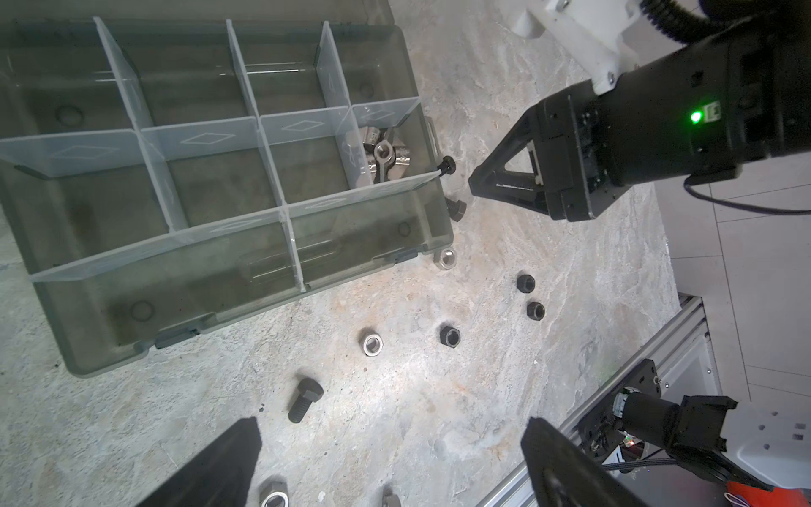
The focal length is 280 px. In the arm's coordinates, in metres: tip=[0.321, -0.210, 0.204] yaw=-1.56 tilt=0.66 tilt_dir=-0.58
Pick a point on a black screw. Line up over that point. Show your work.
Black screw: at (311, 391)
Going straight down, the gripper lands at: (307, 339)
Error right in the picture ≈ 0.002 m
Error up in the picture ≈ -0.040 m
Picture right, in the arm's axes = (cos(yaw), sin(yaw)) = (cos(-1.56), sin(-1.56)) = (0.011, -1.000)
Picture up, in the arm's axes = (-sin(yaw), cos(yaw)) = (1.000, 0.011)
Move = error right × picture right + error up × picture up = 0.002 × (0.011, -1.000) + (-0.040) × (1.000, 0.011) = (-0.040, -0.002) m
Goal = tip + move = (0.321, -0.210) + (-0.040, -0.002) = (0.281, -0.212) m
Length of the move = √((-0.040)² + (-0.002)²) = 0.040 m
Already lined up (within 0.02 m)? 0.040 ≥ 0.02, so no
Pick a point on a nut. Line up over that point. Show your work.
Nut: at (449, 335)
Going straight down, the gripper lands at: (307, 339)
Error right in the picture ≈ 0.160 m
Error up in the picture ≈ -0.006 m
Picture right, in the arm's axes = (cos(yaw), sin(yaw)) = (cos(-1.56), sin(-1.56)) = (0.011, -1.000)
Picture up, in the arm's axes = (-sin(yaw), cos(yaw)) = (1.000, 0.011)
Move = error right × picture right + error up × picture up = 0.160 × (0.011, -1.000) + (-0.006) × (1.000, 0.011) = (-0.004, -0.160) m
Goal = tip + move = (0.321, -0.210) + (-0.004, -0.160) = (0.317, -0.370) m
Length of the move = √((-0.004)² + (-0.160)²) = 0.160 m
Already lined up (within 0.02 m)? 0.160 ≥ 0.02, so no
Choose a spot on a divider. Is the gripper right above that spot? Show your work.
Divider: at (133, 99)
Going straight down, the gripper lands at: (307, 339)
Error right in the picture ≈ -0.122 m
Error up in the picture ≈ 0.164 m
Picture right, in the arm's axes = (cos(yaw), sin(yaw)) = (cos(-1.56), sin(-1.56)) = (0.011, -1.000)
Picture up, in the arm's axes = (-sin(yaw), cos(yaw)) = (1.000, 0.011)
Move = error right × picture right + error up × picture up = -0.122 × (0.011, -1.000) + 0.164 × (1.000, 0.011) = (0.163, 0.124) m
Goal = tip + move = (0.321, -0.210) + (0.163, 0.124) = (0.484, -0.086) m
Length of the move = √(0.163² + 0.124²) = 0.205 m
Lined up (within 0.02 m)? 0.205 ≥ 0.02, so no
